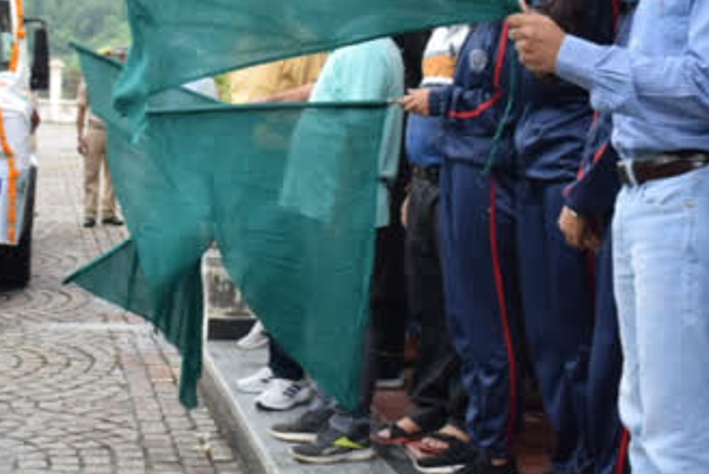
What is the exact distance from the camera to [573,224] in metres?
3.92

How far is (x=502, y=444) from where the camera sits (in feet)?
15.9

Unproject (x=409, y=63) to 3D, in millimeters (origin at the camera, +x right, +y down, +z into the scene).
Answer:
(233, -735, 6024)

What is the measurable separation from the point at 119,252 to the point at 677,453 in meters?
2.32

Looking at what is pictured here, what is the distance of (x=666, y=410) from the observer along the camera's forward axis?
337 cm

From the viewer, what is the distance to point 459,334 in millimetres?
4895

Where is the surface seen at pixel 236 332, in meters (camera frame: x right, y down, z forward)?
(-0.62, 0.50, 7.48)

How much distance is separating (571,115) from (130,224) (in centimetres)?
143

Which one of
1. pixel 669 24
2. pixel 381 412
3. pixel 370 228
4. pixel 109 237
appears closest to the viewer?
pixel 669 24

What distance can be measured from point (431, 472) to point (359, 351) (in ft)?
2.76

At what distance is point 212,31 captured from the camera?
3.73 meters

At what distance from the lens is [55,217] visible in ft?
51.5

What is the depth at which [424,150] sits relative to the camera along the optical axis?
5225 mm

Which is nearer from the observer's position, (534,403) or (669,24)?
(669,24)

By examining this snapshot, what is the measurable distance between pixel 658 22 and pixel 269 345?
12.0 ft

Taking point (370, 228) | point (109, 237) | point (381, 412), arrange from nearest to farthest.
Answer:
point (370, 228), point (381, 412), point (109, 237)

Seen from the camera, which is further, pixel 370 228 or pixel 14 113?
pixel 14 113

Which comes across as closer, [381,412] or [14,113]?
[381,412]

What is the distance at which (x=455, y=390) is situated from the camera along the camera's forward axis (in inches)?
212

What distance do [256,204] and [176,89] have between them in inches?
17.5

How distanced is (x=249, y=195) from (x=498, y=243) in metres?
0.87

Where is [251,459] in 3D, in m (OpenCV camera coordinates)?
(-0.41, 0.88, 5.70)

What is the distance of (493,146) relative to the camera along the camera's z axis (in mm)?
4569
